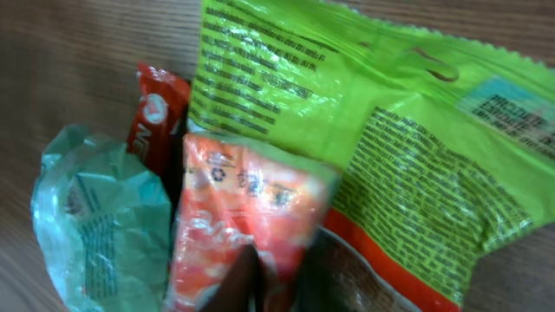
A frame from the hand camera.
depth order the spot at pixel <525, 209> vs the spot at pixel <104, 28> - farther	The spot at pixel <104, 28>.
the spot at pixel <50, 91> camera range	0.20 m.
lens-to-spot at pixel <26, 160> distance	0.22 m.
